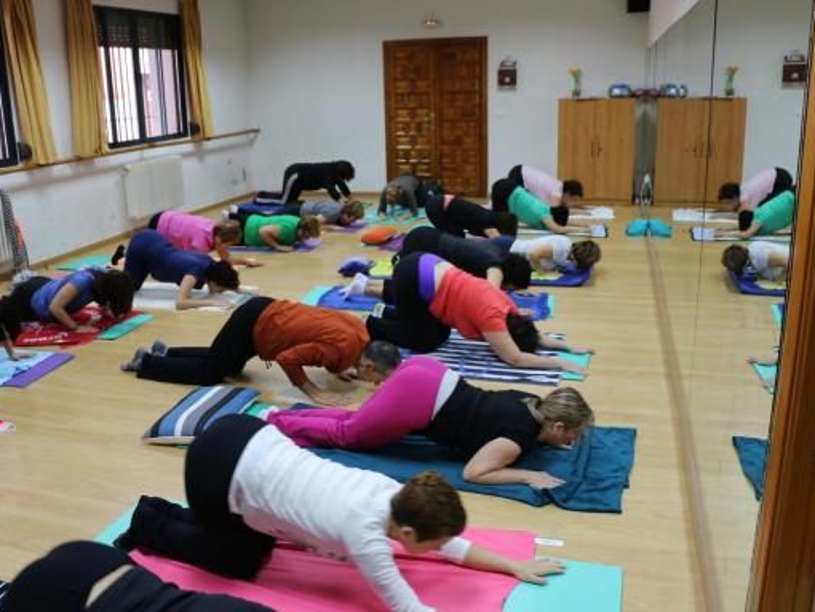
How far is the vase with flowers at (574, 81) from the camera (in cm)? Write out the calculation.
Edge pixels: (574, 67), (577, 97)
Actual size ≈ 37.2 cm
Apparent size = √((577 - 574)² + (97 - 67)²) = 30 px
Focal length ≈ 780 px
Depth = focal length × actual size / apparent size = 780 × 37.2 / 30 = 967.2 cm
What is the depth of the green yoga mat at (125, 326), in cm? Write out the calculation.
Edge pixels: (100, 339), (150, 314)
Actual size ≈ 37.3 cm
Apparent size = √((150 - 100)² + (339 - 314)²) = 56 px
Depth = focal length × actual size / apparent size = 780 × 37.3 / 56 = 519.5 cm
